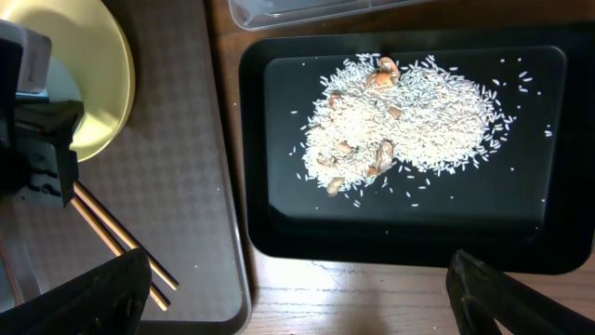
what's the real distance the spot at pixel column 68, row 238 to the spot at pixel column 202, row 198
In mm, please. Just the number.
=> 186
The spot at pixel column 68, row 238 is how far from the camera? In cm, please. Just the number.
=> 35.6
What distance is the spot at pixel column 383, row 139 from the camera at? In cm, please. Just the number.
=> 26.7
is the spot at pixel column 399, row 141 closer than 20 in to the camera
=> Yes
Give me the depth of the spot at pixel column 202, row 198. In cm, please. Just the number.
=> 31.5
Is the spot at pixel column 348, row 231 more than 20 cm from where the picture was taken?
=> Yes
